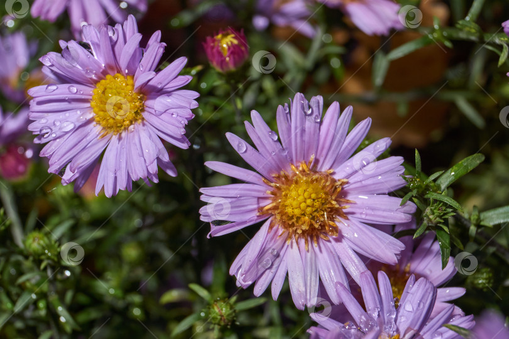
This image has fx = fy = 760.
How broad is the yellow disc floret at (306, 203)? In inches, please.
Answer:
Approximately 0.5 inches.
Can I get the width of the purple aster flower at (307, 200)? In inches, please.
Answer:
Approximately 1.3 inches.
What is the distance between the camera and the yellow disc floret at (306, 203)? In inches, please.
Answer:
Approximately 4.9 inches.
